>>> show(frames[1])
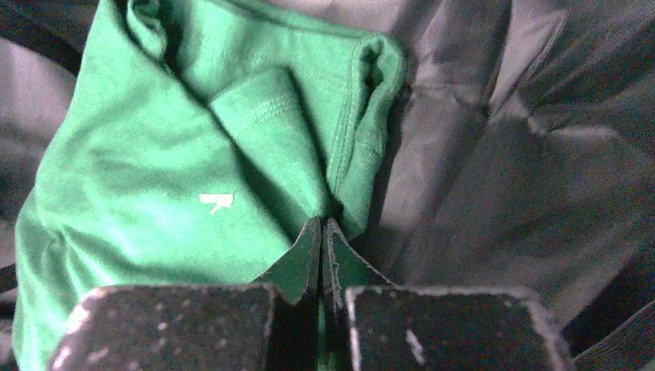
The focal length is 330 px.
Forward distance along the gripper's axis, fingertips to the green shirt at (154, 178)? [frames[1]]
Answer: About 3 cm.
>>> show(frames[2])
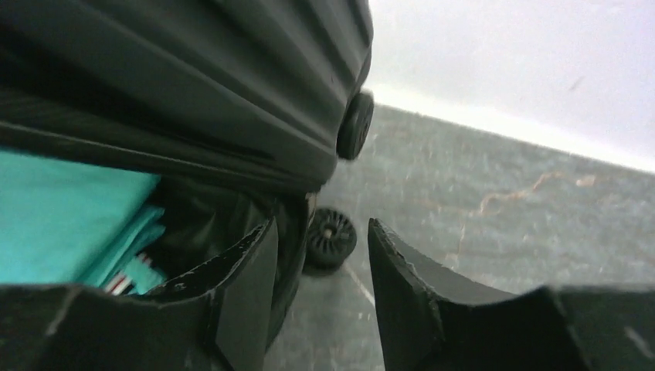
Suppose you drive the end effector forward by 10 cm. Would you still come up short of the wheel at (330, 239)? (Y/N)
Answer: N
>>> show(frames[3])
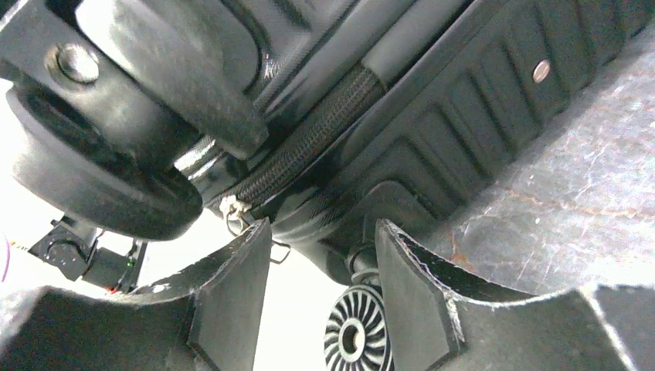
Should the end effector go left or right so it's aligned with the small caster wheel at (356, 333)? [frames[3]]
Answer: I'd say right.
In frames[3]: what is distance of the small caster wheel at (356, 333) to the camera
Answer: I'd estimate 16 cm.
